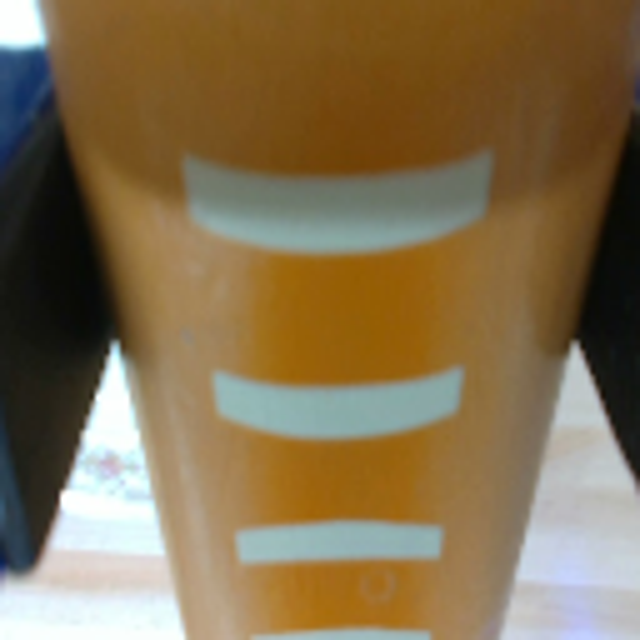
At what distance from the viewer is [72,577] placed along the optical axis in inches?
16.43

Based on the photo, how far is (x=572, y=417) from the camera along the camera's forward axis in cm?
31.1

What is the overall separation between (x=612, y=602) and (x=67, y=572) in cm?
35.3

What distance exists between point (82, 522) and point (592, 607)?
326 millimetres

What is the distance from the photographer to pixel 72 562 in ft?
1.35

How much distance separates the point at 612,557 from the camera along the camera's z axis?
369 mm

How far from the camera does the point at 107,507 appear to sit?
1.257 ft

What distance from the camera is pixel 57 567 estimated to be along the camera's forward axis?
1.363 feet

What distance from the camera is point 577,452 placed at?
0.32 meters

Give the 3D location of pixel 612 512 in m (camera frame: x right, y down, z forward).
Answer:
(0.162, 0.081, 0.347)

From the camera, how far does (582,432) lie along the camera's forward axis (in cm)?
31.6

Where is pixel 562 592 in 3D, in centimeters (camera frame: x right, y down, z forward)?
(15.1, 12.8, 39.0)

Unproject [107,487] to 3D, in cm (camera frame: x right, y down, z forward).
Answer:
(-12.8, 7.6, 37.3)

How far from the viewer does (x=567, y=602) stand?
15.56 inches
